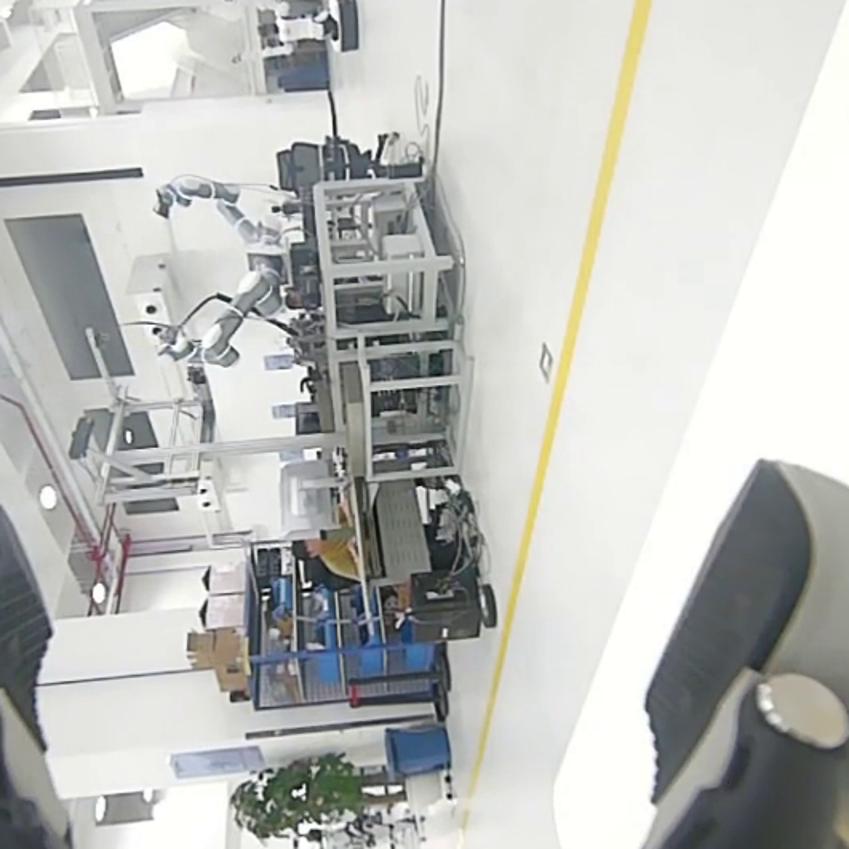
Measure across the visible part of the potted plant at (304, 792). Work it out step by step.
Physical span: about 116.7 cm
Opposite edges: (234, 816), (363, 774)
Apparent span = sqrt((363 - 234)^2 + (816 - 774)^2) = 136 px
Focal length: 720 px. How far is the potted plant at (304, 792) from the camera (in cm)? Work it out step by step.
Distance = focal length * physical span / apparent span = 720 * 116.7 / 136 = 617.8 cm
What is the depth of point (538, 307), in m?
2.852
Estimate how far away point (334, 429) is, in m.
4.551
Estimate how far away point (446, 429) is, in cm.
470.2
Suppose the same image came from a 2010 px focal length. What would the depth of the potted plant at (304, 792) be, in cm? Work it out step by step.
Distance = focal length * physical span / apparent span = 2010 * 116.7 / 136 = 1724.8 cm
